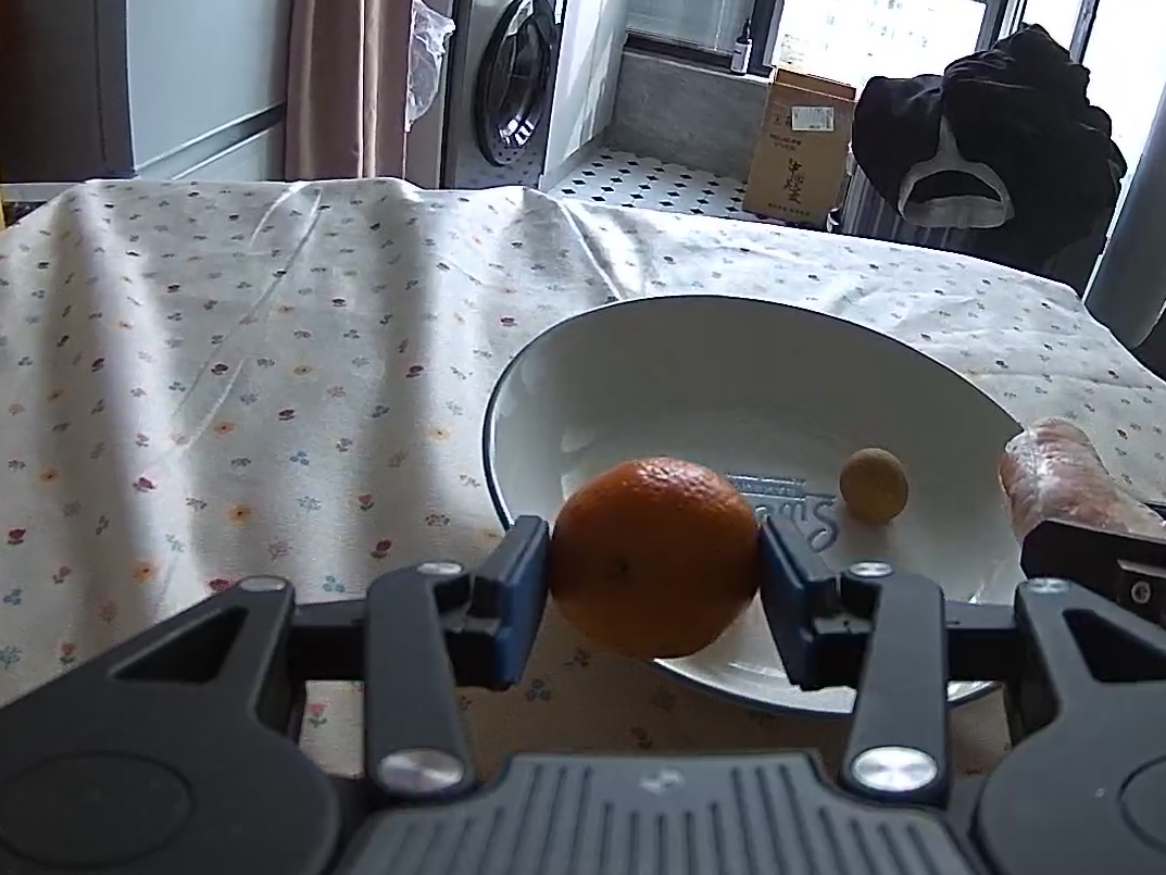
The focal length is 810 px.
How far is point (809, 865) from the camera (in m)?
0.048
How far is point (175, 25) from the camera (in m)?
0.808
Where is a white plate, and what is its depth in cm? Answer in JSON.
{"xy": [766, 394], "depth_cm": 33.6}
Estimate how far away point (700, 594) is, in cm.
13.3
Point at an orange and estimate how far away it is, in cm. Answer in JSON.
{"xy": [652, 565], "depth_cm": 13.3}
